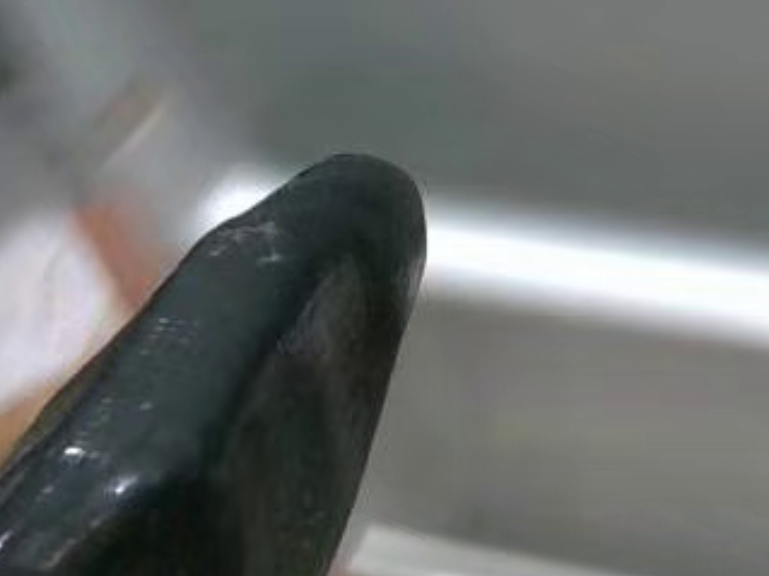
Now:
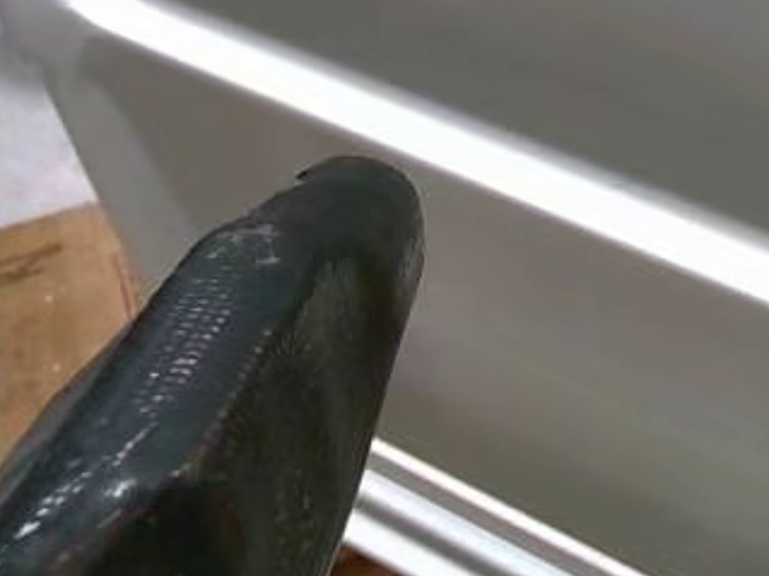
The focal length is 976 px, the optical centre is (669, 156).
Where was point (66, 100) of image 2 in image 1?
hidden
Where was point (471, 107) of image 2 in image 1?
[680, 215]
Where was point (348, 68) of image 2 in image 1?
[536, 206]
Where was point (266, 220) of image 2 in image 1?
on the gripper
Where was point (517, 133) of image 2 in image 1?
[740, 231]
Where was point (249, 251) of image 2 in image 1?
on the gripper
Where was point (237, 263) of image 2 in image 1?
on the gripper
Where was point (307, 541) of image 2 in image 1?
on the gripper
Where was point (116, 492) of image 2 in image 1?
on the gripper
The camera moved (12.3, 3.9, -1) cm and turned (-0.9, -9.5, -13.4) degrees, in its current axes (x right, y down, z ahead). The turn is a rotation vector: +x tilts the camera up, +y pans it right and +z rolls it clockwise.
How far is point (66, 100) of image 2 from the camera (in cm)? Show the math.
Same point in image 1: hidden, so can't triangulate
Estimated depth ≈ 38.2 cm
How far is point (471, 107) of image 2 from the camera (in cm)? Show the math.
Same point in image 1: (680, 215)
Lens distortion: small
Corrected for the turn = (680, 215) rotated by (0.9, 9.5, 13.4) degrees = (830, 220)
Parallax in x = 830 - 471 = 359 px
Pixels from centre = 830 - 669 = 161 px
Depth = (focal length · move right - pixels from centre · move ahead) / parallax = (976 · 12.3 - 161 · (-1)) / 359 = (12004.8 - (-161)) / 359 = 12165.8 / 359 = 33.9 cm
